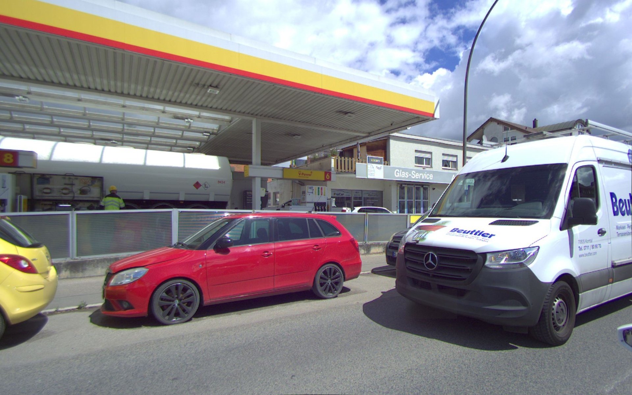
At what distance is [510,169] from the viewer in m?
5.14

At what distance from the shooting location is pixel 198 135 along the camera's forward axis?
19.0m

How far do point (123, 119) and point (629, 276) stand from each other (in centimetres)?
1759

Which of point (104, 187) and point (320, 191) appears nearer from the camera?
point (104, 187)

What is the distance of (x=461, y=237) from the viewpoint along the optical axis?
4109 mm

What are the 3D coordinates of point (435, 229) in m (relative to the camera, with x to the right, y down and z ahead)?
(1.69, 0.42, 4.65)

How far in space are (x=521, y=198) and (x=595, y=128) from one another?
1432 mm

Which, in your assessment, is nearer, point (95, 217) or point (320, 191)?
point (95, 217)

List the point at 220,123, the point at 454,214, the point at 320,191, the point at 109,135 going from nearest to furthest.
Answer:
the point at 454,214
the point at 320,191
the point at 220,123
the point at 109,135

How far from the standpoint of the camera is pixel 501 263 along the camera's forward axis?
3.75m

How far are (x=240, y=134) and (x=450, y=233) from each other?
599 inches

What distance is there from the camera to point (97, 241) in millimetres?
7180

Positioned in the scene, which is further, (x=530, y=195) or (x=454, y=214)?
(x=530, y=195)

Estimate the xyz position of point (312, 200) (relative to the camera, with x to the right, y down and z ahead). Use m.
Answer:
(-0.29, 0.03, 14.83)

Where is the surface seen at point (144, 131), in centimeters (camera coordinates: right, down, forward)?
(-939, -355, 1747)

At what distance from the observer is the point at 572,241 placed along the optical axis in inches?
153

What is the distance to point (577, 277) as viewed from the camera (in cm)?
408

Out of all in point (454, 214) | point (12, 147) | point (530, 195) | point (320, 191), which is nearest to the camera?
point (454, 214)

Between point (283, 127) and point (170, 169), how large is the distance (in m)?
5.69

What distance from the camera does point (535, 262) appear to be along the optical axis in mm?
3659

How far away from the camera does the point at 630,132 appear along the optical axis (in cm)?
555

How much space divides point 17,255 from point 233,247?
2400 mm

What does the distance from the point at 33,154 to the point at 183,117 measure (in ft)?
17.8
